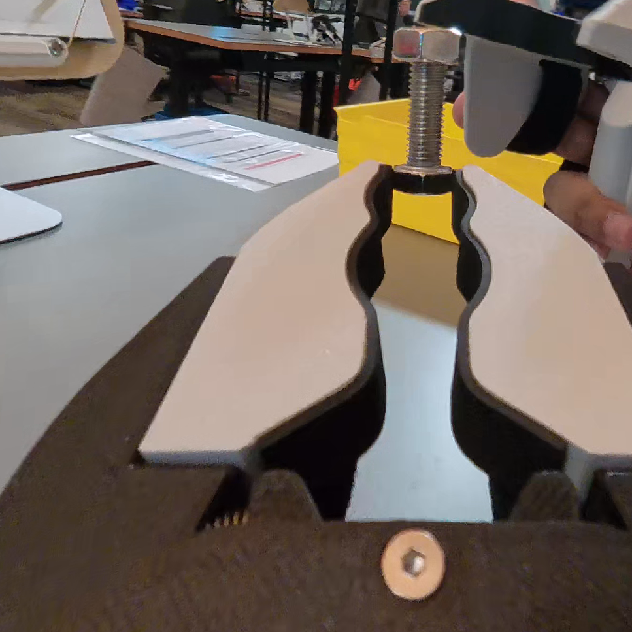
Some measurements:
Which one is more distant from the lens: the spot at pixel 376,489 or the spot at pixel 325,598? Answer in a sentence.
Of the spot at pixel 376,489 and the spot at pixel 325,598, the one sitting further away is the spot at pixel 376,489.

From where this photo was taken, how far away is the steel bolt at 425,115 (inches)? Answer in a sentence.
The camera is separated from the steel bolt at 425,115 by 4.8 inches.

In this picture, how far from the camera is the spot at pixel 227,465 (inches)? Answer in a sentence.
The z-distance from the camera to the spot at pixel 227,465 is 2.8 inches.

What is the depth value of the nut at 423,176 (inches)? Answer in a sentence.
The image puts the nut at 423,176 at a depth of 4.9 inches.

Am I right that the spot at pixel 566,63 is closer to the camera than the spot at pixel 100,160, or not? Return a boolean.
true

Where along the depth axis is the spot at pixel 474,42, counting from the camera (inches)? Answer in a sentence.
The spot at pixel 474,42 is at a depth of 6.6 inches.

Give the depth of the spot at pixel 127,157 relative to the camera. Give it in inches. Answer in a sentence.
In this image, the depth of the spot at pixel 127,157 is roughly 25.2 inches.

